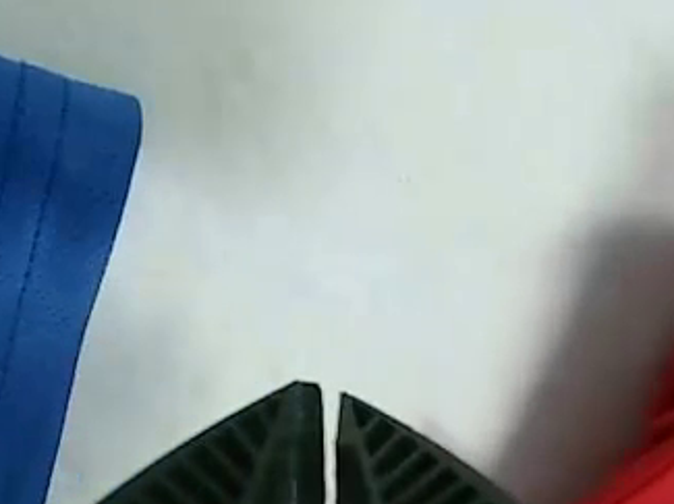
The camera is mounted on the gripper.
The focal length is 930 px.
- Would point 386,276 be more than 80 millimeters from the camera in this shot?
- yes
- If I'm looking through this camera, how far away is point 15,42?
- The distance between the camera and point 15,42 comes out to 151 millimeters.
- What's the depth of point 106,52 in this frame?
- From the viewpoint of this photo, point 106,52 is 151 millimeters away.
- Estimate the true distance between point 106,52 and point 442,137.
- The 3D distance between point 106,52 and point 442,137 comes to 55 millimeters.
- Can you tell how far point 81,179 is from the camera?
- Point 81,179 appears at a camera distance of 152 millimeters.
